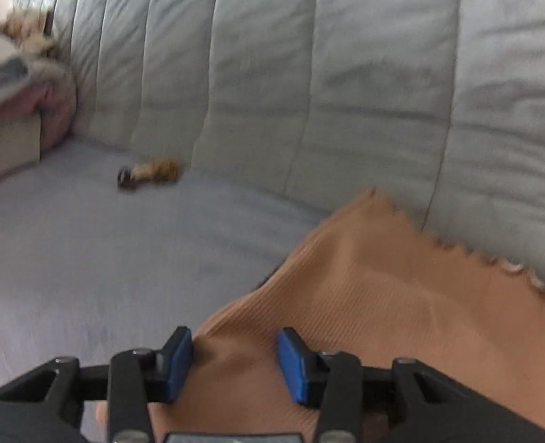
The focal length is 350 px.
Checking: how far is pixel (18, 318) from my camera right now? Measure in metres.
0.213m
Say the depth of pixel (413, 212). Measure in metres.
0.301m
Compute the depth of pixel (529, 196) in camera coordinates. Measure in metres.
0.238m
